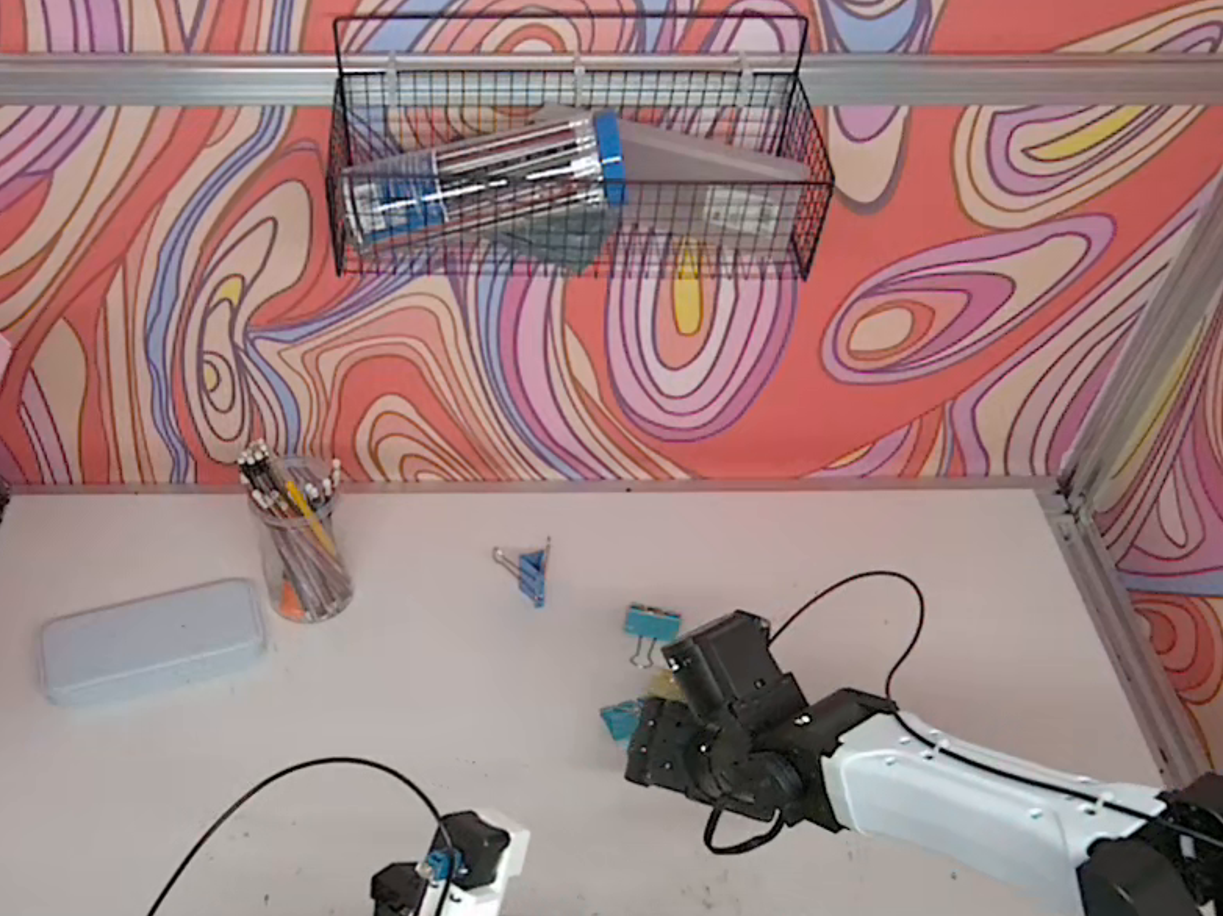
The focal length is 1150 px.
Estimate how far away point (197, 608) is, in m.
1.106
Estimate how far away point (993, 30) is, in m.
0.910
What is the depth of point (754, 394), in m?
1.186
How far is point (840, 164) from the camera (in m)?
0.992
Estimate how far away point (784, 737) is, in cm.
68.3
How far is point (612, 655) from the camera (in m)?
1.101
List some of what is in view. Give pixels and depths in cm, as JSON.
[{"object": "translucent plastic case", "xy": [154, 641], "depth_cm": 108.6}, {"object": "clear tube with blue cap", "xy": [570, 164], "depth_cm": 79.6}, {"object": "glass pencil cup", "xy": [307, 547], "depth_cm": 105.4}]
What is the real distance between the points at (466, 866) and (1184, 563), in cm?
87.8
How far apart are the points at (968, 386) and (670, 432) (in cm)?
30.6
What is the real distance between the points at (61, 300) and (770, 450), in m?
0.737
